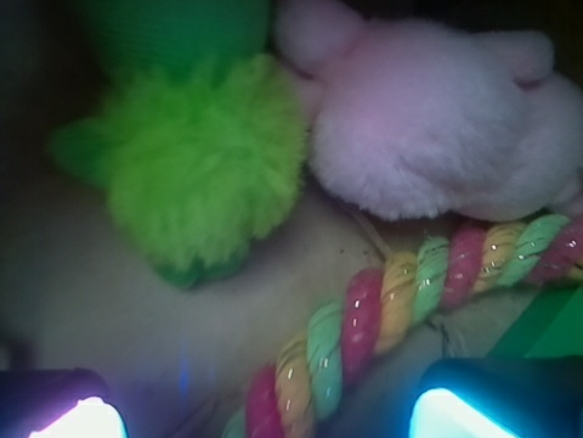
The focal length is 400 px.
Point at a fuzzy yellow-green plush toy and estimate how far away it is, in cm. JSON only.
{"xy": [194, 157], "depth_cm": 6.7}
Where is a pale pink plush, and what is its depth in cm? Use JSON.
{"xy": [437, 122], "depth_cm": 7.0}
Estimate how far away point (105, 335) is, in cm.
10.2
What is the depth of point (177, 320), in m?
0.10
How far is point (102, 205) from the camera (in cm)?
10.6
